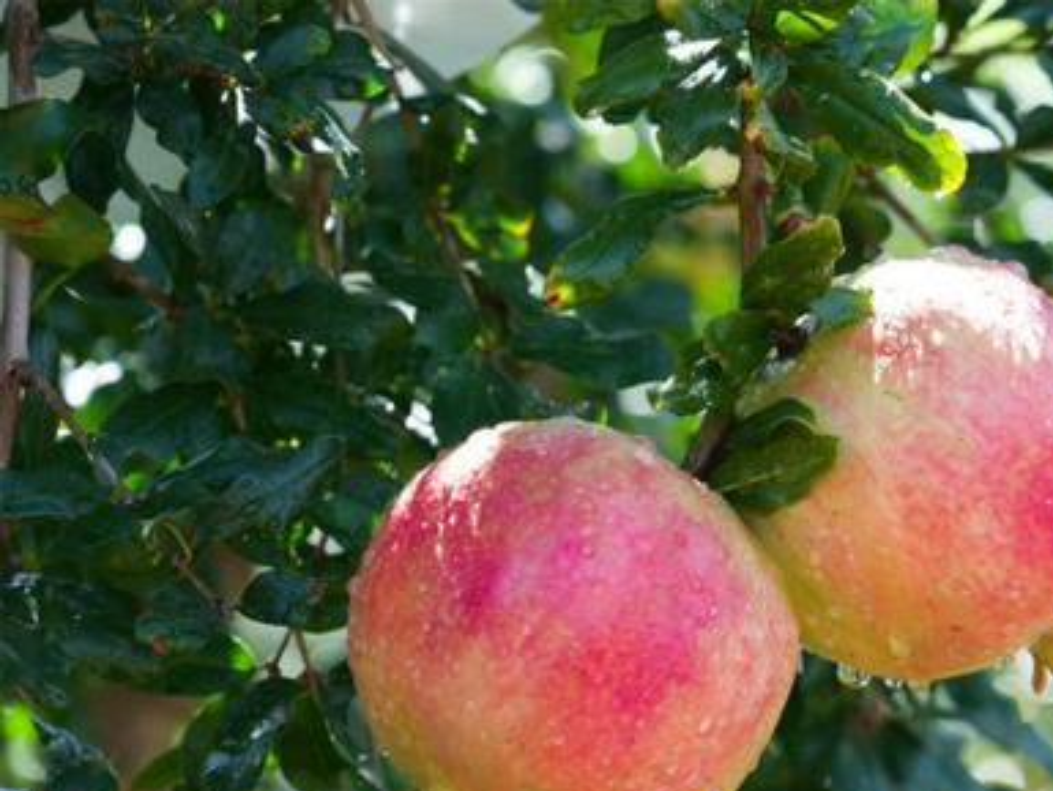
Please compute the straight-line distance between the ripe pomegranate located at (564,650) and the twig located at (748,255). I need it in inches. 3.6
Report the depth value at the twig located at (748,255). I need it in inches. 34.4
